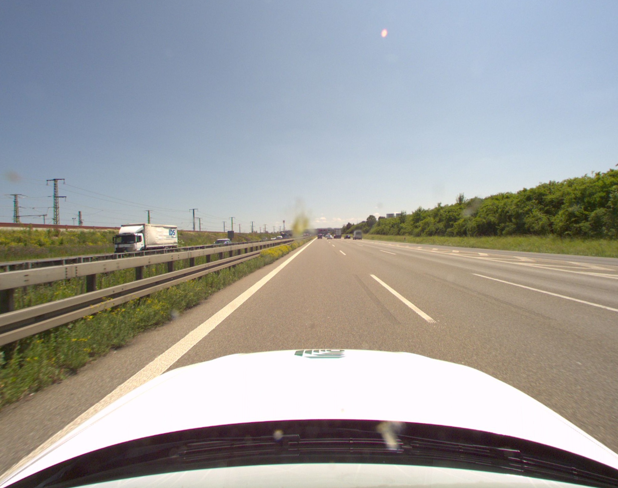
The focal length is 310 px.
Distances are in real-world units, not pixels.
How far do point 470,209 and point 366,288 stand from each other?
49.7 m

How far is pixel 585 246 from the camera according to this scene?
22.0m

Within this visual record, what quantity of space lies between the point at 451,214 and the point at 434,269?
43.4m

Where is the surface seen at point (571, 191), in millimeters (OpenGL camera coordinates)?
(24624, 4887, -27974)

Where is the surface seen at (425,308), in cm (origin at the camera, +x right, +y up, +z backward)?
(231, -125, -602)

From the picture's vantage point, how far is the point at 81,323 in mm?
4107

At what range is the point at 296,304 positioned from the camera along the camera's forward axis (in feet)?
21.7

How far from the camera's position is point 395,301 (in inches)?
265

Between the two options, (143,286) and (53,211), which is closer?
(143,286)

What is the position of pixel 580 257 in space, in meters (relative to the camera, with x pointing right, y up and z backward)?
(15.39, -0.72, -17.03)

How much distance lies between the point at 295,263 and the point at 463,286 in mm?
9192

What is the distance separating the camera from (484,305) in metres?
6.18

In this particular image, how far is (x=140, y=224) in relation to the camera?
34100mm

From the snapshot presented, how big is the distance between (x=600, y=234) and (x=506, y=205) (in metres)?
13.4

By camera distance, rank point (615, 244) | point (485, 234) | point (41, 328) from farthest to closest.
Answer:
point (485, 234), point (615, 244), point (41, 328)

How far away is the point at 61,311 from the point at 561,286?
35.7ft

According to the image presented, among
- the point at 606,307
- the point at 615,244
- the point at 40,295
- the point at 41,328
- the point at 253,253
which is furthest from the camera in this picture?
the point at 615,244

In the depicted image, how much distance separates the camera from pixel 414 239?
54036mm

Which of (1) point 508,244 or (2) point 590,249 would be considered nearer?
(2) point 590,249

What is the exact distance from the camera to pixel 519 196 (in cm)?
3750

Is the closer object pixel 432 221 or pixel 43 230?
pixel 43 230

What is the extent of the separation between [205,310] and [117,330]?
199 cm

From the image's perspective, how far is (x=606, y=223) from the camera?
2398 cm
